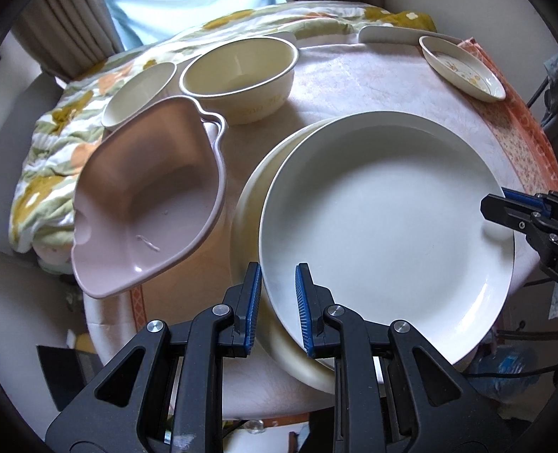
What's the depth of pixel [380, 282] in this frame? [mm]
approx. 122 millimeters
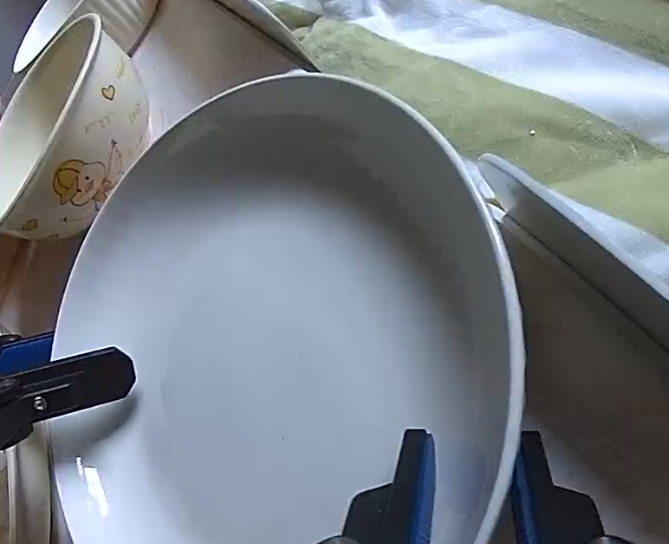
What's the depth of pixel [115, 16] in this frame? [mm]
approx. 283 millimeters
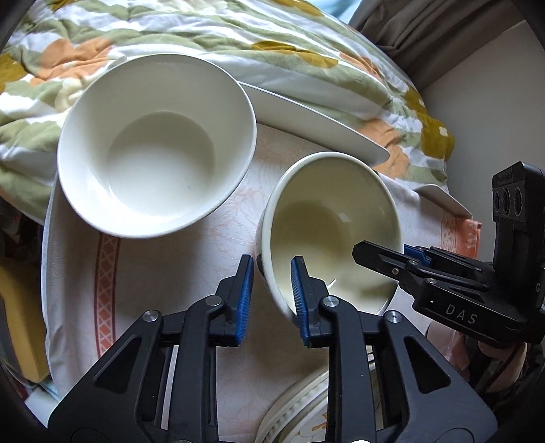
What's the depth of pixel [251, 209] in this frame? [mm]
approx. 158 millimeters
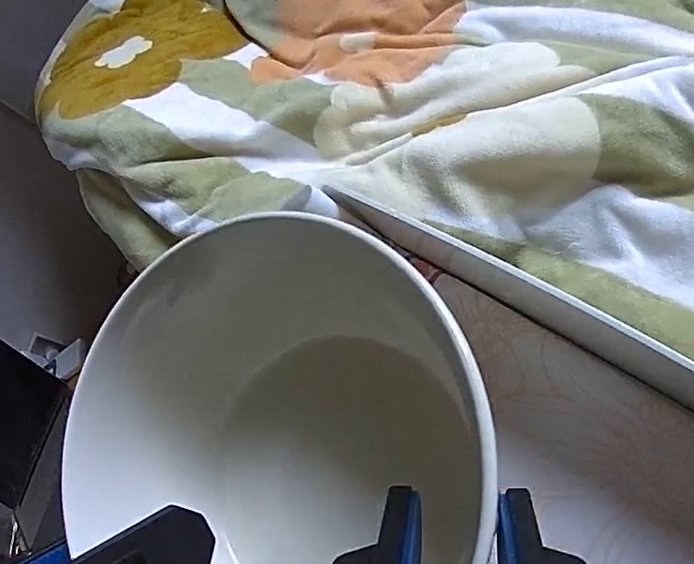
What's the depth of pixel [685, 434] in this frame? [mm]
approx. 136 millimeters
